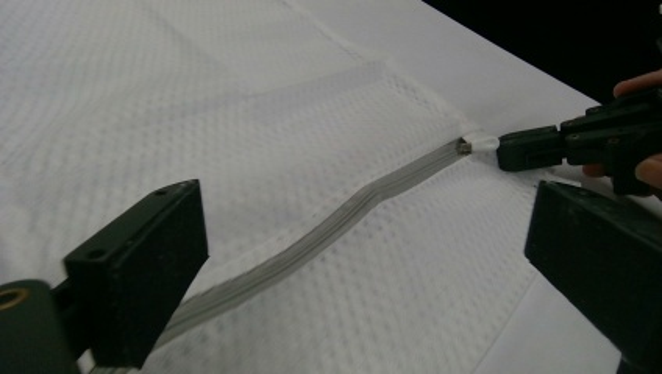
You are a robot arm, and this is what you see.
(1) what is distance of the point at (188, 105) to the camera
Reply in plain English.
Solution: About 0.220 meters from the camera.
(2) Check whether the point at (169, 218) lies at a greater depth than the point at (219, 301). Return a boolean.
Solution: false
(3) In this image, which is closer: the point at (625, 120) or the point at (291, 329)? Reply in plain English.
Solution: Pretty sure it's the point at (291, 329).
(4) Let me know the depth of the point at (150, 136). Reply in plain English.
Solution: 0.195 meters from the camera.
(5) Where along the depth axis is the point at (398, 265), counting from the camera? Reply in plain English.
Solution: It's about 0.179 meters away.
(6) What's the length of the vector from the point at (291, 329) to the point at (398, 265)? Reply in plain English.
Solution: Just about 0.066 meters.
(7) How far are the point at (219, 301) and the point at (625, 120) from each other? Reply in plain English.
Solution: It comes to 0.267 meters.
